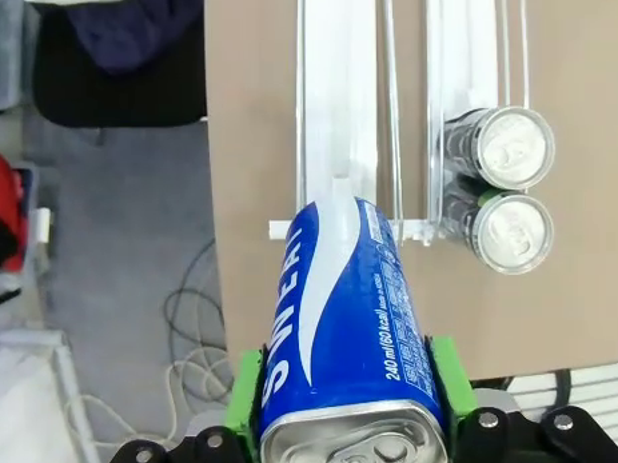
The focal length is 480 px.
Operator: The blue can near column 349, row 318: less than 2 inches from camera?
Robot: no
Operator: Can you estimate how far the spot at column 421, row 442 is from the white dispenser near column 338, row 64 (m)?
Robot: Approximately 0.378 meters.
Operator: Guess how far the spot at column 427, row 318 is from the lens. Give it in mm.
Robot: 470 millimeters, roughly.
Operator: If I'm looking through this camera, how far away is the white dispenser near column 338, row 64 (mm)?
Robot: Depth: 426 millimeters.
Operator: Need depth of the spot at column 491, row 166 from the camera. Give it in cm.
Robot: I'd say 29.7 centimeters.
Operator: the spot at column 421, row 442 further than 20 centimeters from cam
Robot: no
